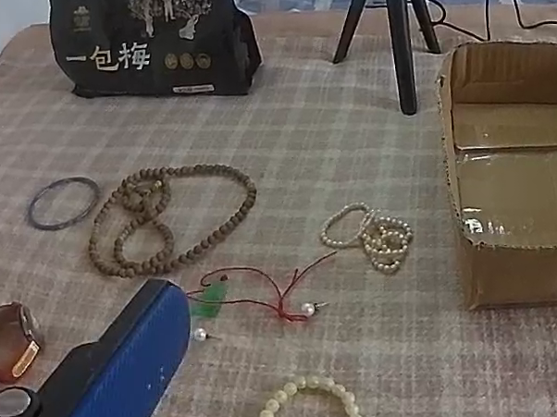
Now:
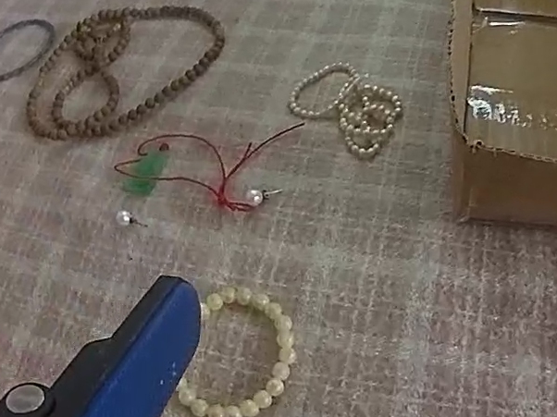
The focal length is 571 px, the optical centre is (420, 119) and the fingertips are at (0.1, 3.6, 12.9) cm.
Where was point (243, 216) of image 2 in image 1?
[301, 325]
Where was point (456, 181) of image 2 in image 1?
[464, 278]
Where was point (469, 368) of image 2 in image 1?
[496, 411]
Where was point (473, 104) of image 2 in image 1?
[467, 222]
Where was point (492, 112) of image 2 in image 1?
[482, 227]
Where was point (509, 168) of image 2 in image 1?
[503, 260]
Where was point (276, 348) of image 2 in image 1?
out of view
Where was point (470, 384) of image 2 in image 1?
out of view
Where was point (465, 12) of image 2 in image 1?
[451, 151]
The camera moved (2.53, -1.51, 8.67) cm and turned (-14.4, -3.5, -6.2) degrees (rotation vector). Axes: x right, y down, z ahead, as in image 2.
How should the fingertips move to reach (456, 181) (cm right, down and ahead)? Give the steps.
Same point in image 1: (464, 278)
Lens distortion: too large to triangulate
Depth by eye ≈ 25.2 cm
Right of the camera = (x − centre x) × depth / focal length = (456 − 420) × 25.2 / 571 = 1.6 cm
Down from the camera = (y − centre y) × depth / focal length = (181 − 119) × 25.2 / 571 = 2.7 cm
From the fingertips = (right, down, depth) − fingertips = (1.6, 2.7, 25.2) − (0.1, 3.6, 12.9) = (1.5, -0.9, 12.3) cm
Would the fingertips close on that exact spot? no
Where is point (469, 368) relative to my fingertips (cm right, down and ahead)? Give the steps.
Same point in image 1: (496, 411)
Lens distortion: too large to triangulate
Depth by eye ≈ 22.3 cm
Right of the camera ≈ 2.1 cm
Down from the camera ≈ 10.5 cm
From the fingertips = (right, down, depth) − fingertips = (2.1, 10.5, 22.3) − (0.1, 3.6, 12.9) = (2.0, 6.9, 9.4) cm
Would the fingertips close on that exact spot? no
